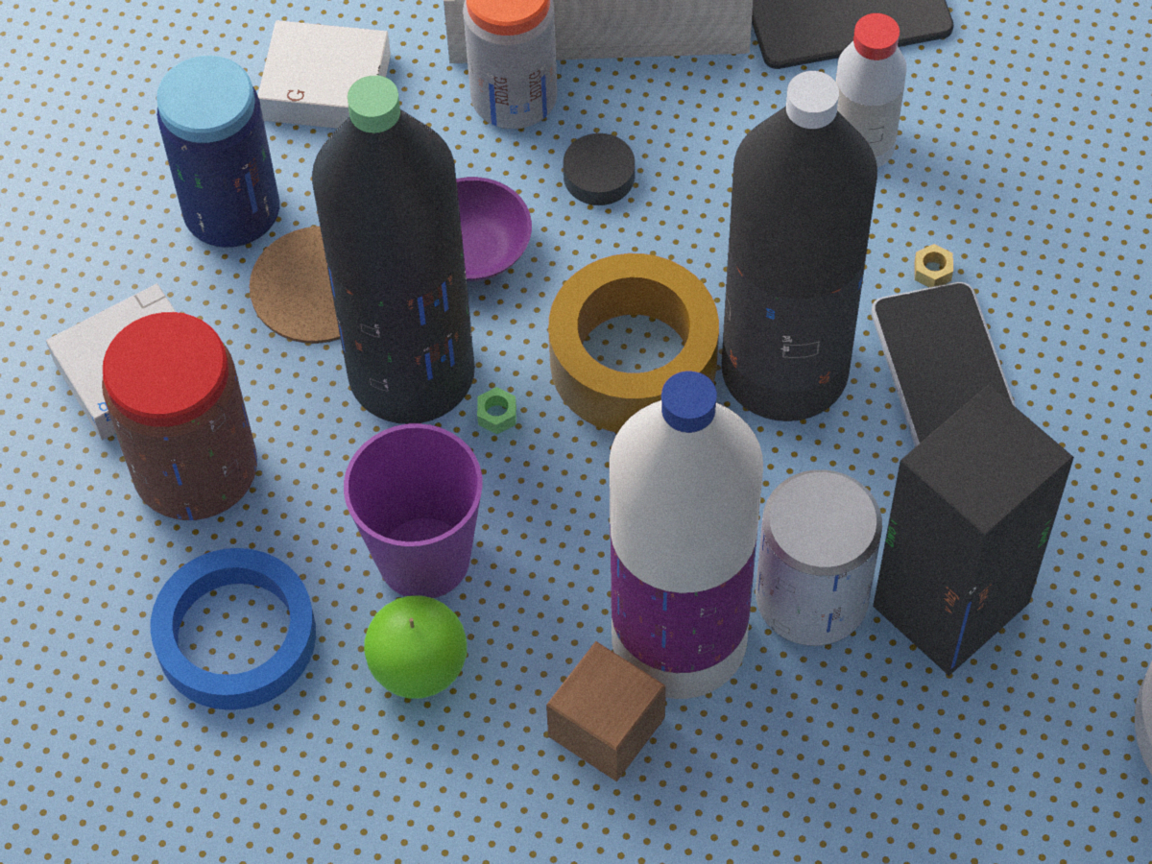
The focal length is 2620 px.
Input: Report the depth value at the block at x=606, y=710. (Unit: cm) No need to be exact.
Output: 161cm
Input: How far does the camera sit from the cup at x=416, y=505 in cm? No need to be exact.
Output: 173cm
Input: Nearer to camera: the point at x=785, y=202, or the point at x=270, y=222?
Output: The point at x=785, y=202
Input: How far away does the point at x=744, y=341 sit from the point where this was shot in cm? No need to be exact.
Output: 171cm
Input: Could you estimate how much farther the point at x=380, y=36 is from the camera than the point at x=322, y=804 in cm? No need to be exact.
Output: 26cm
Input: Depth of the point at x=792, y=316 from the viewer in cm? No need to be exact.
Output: 166cm
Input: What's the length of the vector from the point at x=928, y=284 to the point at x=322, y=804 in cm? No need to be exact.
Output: 56cm
